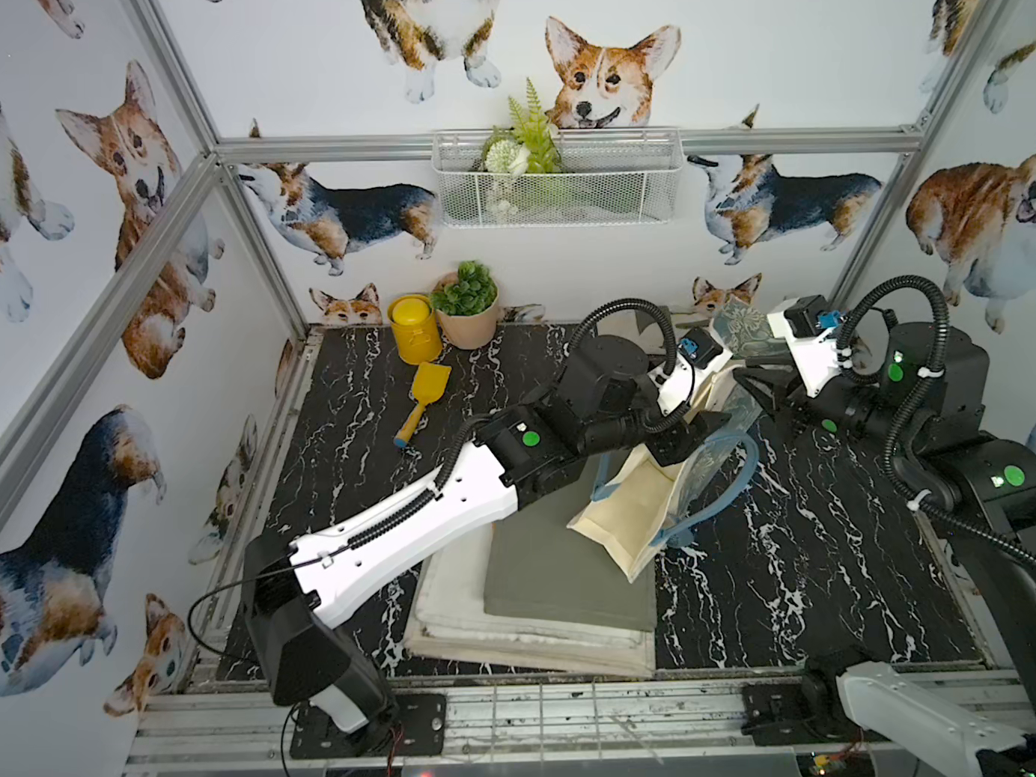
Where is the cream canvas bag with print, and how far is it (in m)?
(561, 657), 0.790 m
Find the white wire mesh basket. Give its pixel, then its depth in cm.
(611, 177), 86.0 cm
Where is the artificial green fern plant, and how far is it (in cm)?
(521, 160), 83.1 cm
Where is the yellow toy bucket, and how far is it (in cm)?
(418, 343), 111.1 cm
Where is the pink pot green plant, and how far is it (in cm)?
(465, 301), 108.8 cm
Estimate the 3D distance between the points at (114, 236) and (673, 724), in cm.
98.7
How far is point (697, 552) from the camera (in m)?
0.906
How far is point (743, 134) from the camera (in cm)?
96.1
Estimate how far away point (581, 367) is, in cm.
48.6
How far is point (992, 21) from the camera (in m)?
0.800
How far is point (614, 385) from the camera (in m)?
0.489
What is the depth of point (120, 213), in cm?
74.6
